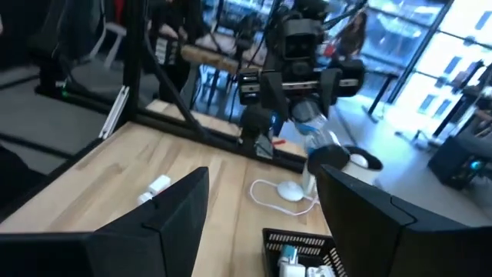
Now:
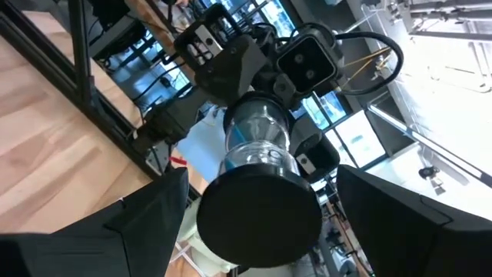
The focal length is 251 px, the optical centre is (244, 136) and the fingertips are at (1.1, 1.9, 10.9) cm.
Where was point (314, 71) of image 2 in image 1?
[305, 44]
